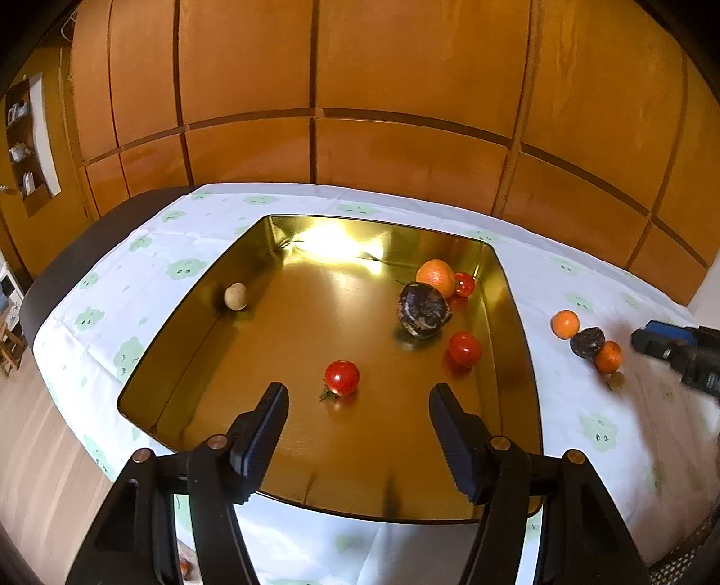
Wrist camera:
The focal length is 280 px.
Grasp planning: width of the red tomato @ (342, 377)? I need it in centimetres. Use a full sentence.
The width of the red tomato @ (342, 377) is 2.5 cm.

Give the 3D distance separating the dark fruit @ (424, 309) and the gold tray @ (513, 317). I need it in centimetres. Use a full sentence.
The distance from the dark fruit @ (424, 309) to the gold tray @ (513, 317) is 7.9 cm.

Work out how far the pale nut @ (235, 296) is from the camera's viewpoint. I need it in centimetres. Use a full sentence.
The distance from the camera to the pale nut @ (235, 296) is 25.1 cm.

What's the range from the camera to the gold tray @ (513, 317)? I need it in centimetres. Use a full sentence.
The gold tray @ (513, 317) lies at roughly 20.8 cm from the camera.

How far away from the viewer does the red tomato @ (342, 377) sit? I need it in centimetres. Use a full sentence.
The range from the camera to the red tomato @ (342, 377) is 19.4 cm.

